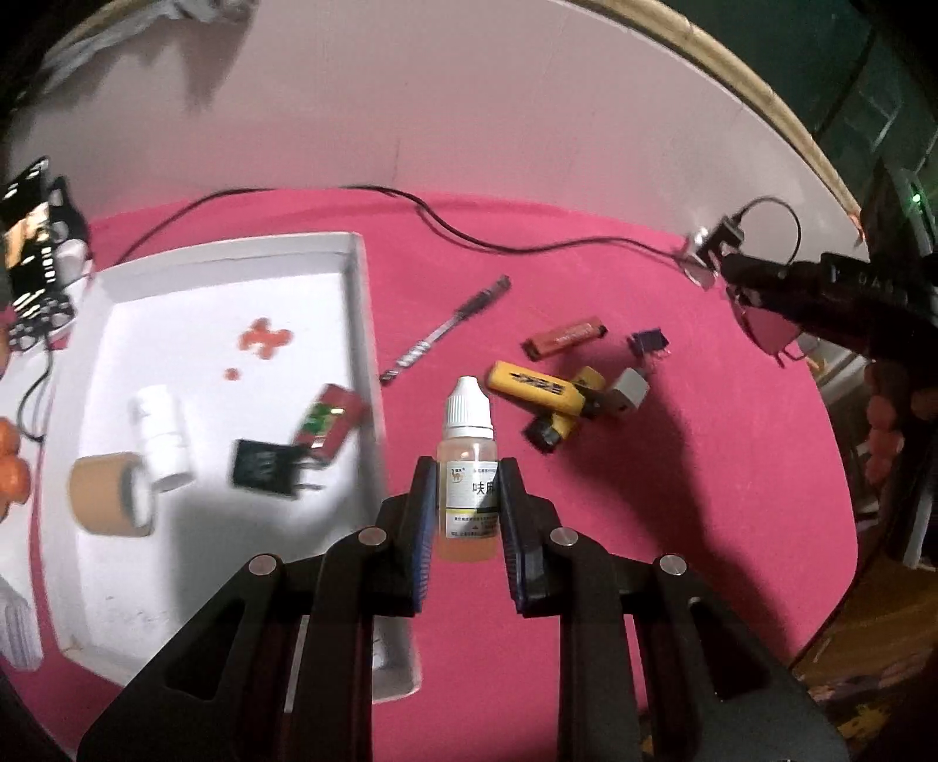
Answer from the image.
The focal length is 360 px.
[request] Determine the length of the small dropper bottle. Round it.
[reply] 6 centimeters
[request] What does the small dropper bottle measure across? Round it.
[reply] 2 centimeters
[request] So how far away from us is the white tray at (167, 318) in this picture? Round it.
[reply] 22 centimeters
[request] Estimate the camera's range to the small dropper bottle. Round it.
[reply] 11 centimeters
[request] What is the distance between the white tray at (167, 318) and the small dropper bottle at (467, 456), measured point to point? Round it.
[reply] 28 centimeters
